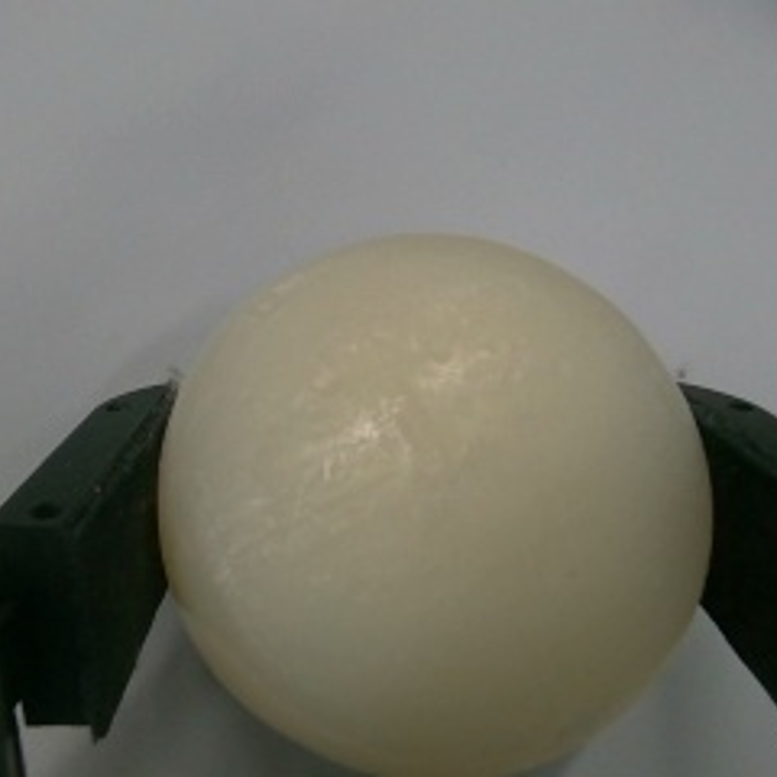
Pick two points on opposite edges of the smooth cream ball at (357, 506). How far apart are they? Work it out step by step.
Real size ≈ 6.2 cm
Edge pixels: (160, 506), (710, 506)
Apparent size = 710 - 160 = 550 px
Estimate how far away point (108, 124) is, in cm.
14.2
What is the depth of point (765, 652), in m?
0.077
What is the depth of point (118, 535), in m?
0.074
